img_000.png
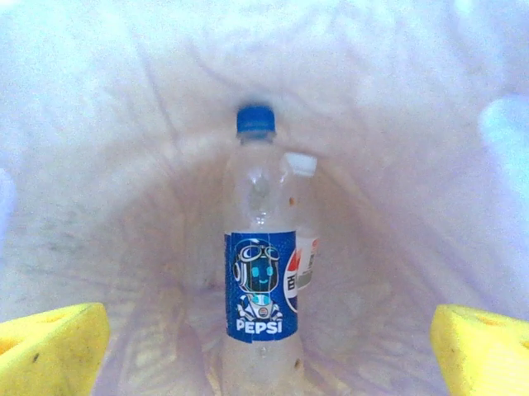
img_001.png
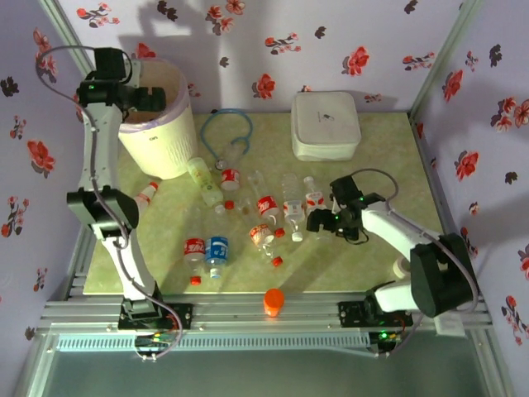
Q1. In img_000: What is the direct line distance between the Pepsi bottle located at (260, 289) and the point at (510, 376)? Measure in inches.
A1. approximately 6.8 inches

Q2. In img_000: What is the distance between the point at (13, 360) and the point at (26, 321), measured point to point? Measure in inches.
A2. approximately 0.7 inches

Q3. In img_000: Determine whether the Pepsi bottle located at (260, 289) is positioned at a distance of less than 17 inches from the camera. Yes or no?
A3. yes

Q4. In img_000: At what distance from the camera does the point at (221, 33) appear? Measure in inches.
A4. approximately 7.2 inches

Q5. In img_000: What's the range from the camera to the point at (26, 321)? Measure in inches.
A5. approximately 2.9 inches

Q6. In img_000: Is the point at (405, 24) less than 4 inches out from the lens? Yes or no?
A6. no

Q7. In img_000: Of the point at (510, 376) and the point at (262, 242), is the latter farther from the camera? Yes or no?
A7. yes

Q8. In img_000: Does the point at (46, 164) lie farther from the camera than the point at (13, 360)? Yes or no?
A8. yes

